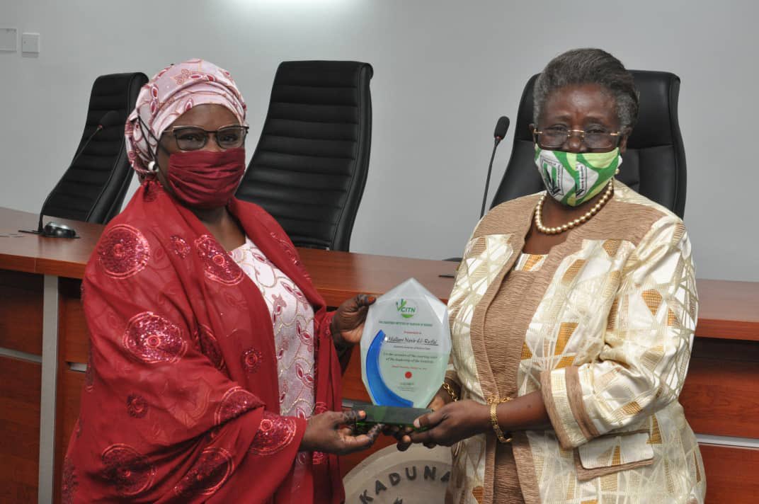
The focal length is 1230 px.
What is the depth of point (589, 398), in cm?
179.2
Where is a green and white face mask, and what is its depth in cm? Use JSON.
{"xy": [575, 173], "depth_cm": 190.6}
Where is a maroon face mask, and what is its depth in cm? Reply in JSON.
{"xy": [206, 176], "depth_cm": 191.0}
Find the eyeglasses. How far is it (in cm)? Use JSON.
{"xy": [585, 137], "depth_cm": 191.0}
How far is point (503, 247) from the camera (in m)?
2.006
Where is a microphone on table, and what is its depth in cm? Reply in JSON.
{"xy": [64, 228], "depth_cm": 315.7}
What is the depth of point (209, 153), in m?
1.910
